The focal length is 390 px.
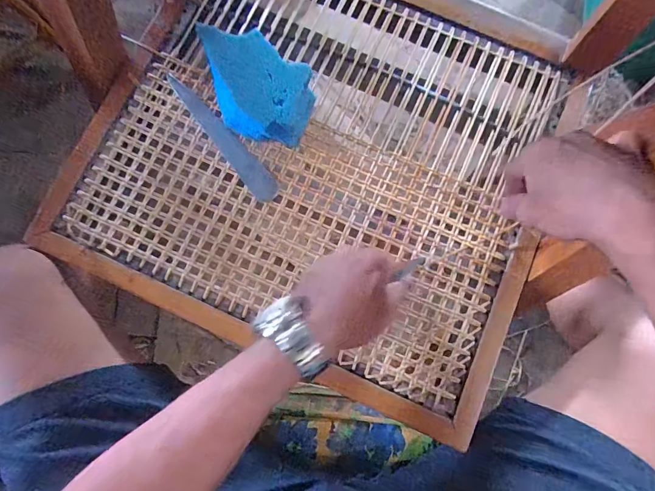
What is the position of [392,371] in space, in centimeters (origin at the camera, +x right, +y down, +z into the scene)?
(6.5, 12.7, 39.0)

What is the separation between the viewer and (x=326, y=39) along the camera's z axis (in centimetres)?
45.8

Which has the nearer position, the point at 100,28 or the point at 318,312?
the point at 318,312

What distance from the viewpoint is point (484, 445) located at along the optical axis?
1.357 feet

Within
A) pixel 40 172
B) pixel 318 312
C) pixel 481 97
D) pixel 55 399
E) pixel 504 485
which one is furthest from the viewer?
pixel 40 172

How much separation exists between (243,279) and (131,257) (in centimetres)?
12.1

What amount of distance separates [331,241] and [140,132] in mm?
242

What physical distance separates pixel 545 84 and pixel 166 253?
47.0cm

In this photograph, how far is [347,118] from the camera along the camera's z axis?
437mm

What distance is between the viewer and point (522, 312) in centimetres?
83.0

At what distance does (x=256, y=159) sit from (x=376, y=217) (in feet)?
0.479

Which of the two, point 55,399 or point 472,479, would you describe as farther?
point 472,479

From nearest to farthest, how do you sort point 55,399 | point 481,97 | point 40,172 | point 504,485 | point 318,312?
point 318,312 → point 55,399 → point 504,485 → point 481,97 → point 40,172

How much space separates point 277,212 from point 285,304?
5.43 inches

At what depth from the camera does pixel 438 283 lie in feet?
1.336

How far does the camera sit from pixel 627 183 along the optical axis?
0.818 ft

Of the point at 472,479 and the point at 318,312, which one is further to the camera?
the point at 472,479

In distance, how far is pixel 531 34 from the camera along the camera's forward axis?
18.33 inches

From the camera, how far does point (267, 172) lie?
16.72 inches

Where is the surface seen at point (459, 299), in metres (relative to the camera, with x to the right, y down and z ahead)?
(0.137, 0.056, 0.404)

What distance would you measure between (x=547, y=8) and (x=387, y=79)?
24.3cm

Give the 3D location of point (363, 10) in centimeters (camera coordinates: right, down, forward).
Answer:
(4.4, -28.2, 46.5)

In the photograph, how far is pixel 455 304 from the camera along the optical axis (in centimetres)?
40.3
